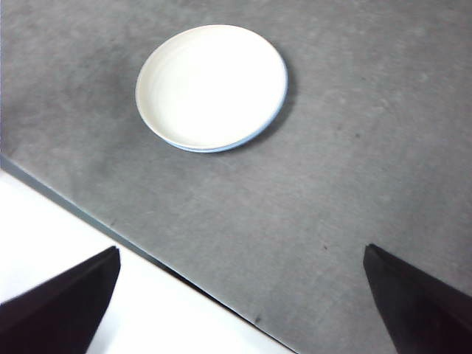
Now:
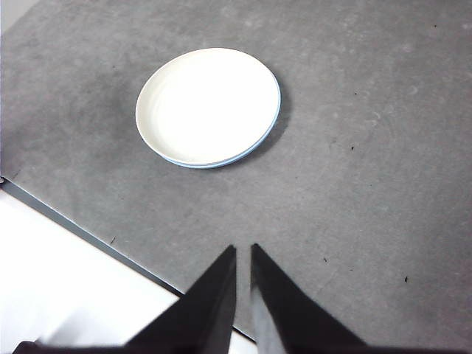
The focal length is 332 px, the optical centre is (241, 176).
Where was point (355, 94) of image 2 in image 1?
[363, 78]
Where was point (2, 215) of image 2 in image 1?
[0, 193]
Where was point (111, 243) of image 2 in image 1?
[112, 225]
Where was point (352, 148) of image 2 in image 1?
[358, 136]
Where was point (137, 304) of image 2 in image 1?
[138, 286]
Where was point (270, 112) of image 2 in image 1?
[275, 95]
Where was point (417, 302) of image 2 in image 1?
hidden
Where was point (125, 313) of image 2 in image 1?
[126, 294]
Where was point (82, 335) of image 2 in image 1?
hidden
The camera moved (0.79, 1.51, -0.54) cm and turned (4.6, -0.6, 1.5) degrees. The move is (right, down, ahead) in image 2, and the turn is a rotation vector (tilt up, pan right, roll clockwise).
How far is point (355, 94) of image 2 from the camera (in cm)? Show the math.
In image 1: (363, 78)
Lens distortion: small
Without the rotation = (363, 78) rotated by (-4.6, 0.6, -1.5) degrees = (362, 103)
Disparity in y = 103 − 94 = 9 px, too small to triangulate
Depth by eye ≈ 46.1 cm
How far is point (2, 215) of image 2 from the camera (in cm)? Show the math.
In image 1: (0, 193)
Lens distortion: small
Without the rotation = (0, 193) rotated by (-4.6, 0.6, -1.5) degrees = (4, 226)
Disparity in y = 226 − 215 = 11 px
Pixels from centre = 226 − 176 = 50 px
Depth = (focal length × move down − pixels from centre × move ahead) / disparity = (332 × 1.51 − 50 × (-0.54)) / 11 = (501.32 − (-27)) / 11 = 528.32 / 11 = 48.0 cm
